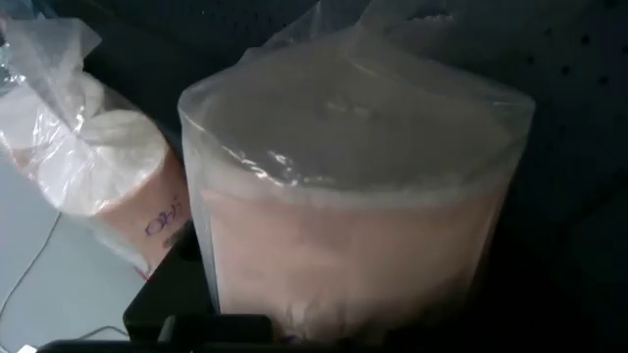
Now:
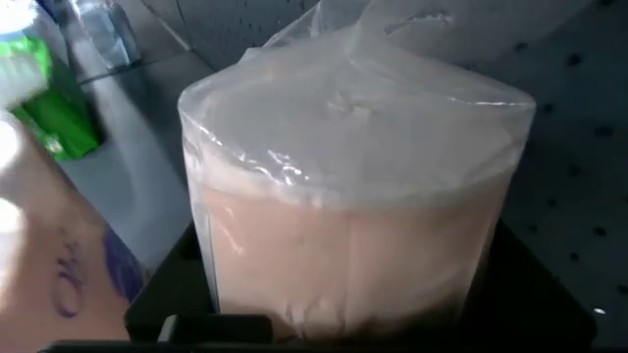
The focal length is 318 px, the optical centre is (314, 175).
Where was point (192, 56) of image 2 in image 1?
[123, 23]
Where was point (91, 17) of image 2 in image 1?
out of view
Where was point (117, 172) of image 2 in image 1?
hidden
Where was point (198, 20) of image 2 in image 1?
out of view
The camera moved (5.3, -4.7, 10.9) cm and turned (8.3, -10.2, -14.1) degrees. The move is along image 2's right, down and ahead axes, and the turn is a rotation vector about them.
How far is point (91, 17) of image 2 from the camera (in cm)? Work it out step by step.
Match in image 1: out of view, so can't triangulate
Depth by eye ≈ 59.6 cm
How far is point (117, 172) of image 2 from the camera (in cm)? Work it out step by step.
Match in image 1: hidden, so can't triangulate
Depth by eye ≈ 45.2 cm
